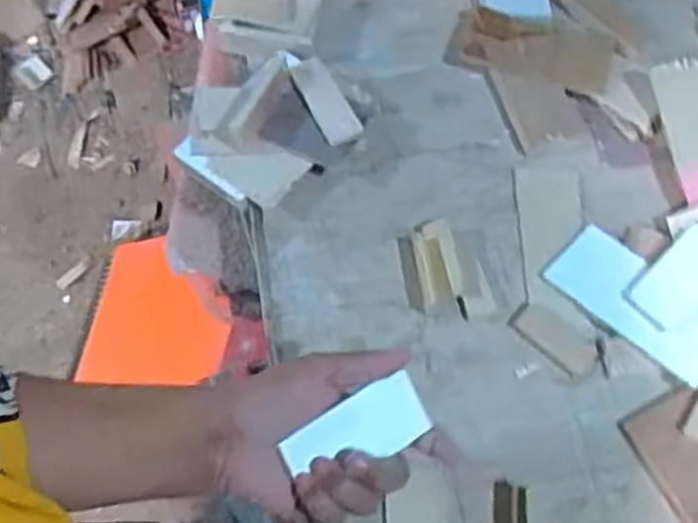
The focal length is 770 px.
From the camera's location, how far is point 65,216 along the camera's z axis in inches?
56.54

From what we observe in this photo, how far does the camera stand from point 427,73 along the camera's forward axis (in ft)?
2.29

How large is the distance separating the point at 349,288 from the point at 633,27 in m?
0.39

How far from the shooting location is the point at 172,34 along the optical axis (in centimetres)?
156.4

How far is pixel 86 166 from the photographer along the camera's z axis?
1.47 m

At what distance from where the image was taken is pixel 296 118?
647 mm

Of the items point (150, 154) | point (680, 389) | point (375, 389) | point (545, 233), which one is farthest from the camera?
point (150, 154)

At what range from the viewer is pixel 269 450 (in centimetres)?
44.0

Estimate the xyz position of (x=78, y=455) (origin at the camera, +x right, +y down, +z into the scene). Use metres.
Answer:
(-0.139, 0.099, 0.405)

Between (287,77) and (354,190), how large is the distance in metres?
0.12

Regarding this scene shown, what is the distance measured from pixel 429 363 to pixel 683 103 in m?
0.32

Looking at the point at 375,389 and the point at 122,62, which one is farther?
the point at 122,62

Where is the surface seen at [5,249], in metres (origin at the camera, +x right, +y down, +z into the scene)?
(-0.622, -0.023, 1.400)

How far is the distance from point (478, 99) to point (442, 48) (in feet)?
0.22

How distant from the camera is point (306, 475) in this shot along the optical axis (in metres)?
0.44

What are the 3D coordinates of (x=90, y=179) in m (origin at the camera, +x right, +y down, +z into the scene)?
(-0.491, -0.158, 1.460)

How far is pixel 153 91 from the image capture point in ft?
5.03

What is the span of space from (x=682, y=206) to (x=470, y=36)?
0.783 feet

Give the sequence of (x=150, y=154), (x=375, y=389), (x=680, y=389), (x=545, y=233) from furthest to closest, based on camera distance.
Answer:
(x=150, y=154)
(x=545, y=233)
(x=680, y=389)
(x=375, y=389)

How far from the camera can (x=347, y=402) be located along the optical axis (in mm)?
447

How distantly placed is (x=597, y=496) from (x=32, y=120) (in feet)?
4.37

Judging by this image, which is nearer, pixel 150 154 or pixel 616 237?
pixel 616 237

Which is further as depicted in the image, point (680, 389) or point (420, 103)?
point (420, 103)
